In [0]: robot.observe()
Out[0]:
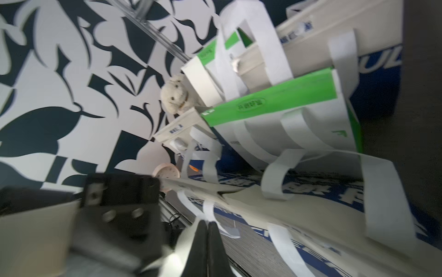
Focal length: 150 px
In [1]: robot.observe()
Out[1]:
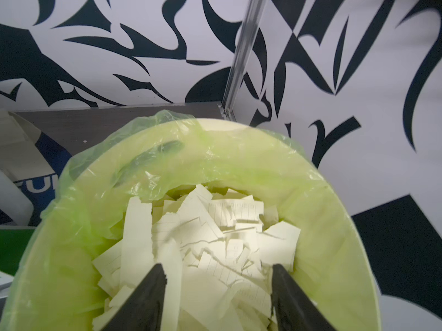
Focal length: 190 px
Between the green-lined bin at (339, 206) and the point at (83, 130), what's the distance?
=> 0.606 metres
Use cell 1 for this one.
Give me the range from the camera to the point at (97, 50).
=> 0.441 metres
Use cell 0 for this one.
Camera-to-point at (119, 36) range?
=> 0.689 metres
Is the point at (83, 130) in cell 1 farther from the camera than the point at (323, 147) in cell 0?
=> yes
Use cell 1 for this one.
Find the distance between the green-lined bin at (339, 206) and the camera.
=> 0.179 metres
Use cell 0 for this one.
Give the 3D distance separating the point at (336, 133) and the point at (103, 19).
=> 0.894 metres
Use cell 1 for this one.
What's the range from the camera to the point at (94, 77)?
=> 0.485 metres
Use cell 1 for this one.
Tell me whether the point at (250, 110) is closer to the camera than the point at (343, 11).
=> no
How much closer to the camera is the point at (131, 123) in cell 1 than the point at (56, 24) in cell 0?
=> 0.400 metres
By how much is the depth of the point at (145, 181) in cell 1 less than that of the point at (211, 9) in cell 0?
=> 0.405 metres
